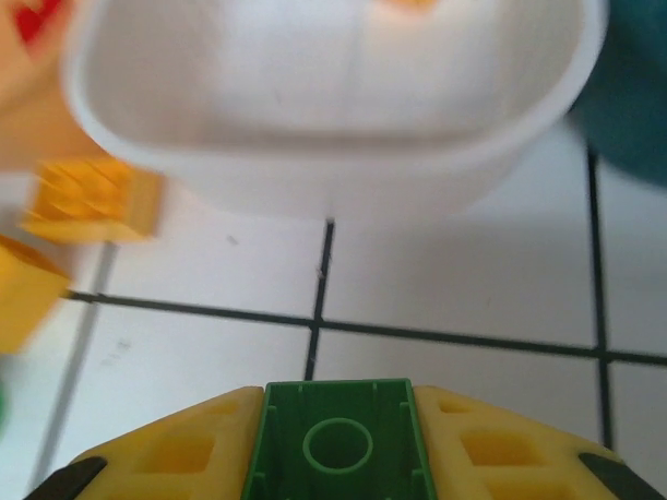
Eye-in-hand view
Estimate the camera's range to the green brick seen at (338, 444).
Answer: 8.1 cm.
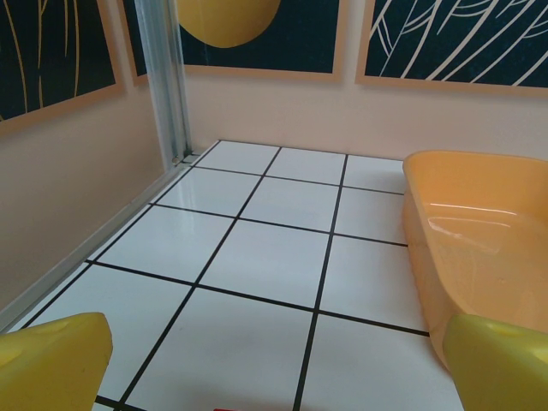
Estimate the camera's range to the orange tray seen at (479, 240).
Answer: 32.2 cm.
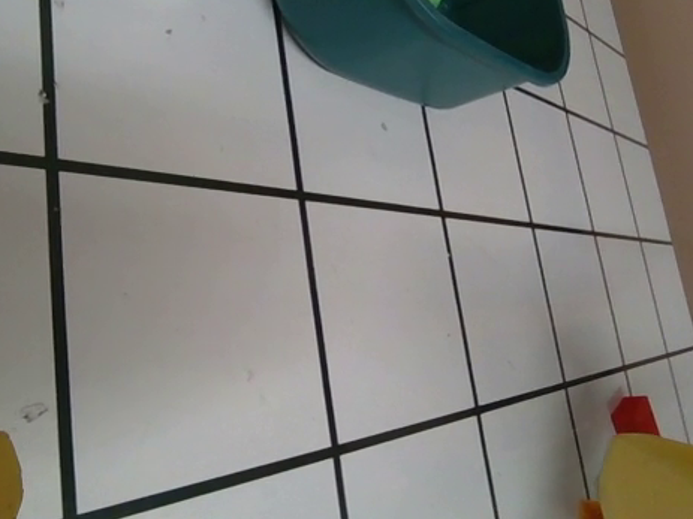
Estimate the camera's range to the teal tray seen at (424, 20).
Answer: 21.4 cm.
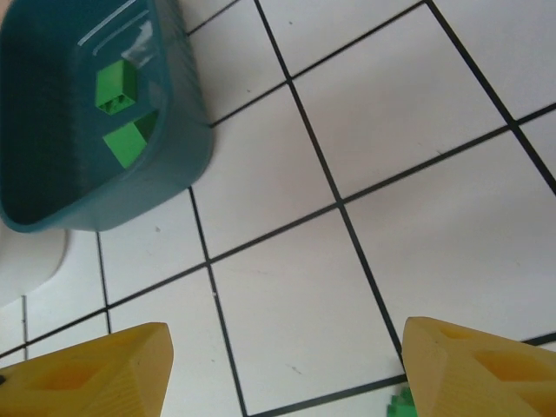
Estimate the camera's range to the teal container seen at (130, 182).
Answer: 20.3 cm.
